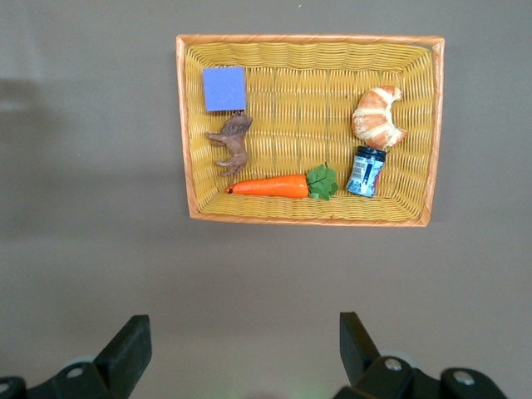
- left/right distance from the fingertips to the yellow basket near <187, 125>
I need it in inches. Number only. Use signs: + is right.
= -4.3
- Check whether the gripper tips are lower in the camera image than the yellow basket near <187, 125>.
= yes
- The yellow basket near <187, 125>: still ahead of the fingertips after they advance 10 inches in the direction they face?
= yes
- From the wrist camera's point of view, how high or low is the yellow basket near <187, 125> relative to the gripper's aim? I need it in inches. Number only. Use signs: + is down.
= -5.4
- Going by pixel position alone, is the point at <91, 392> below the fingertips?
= yes
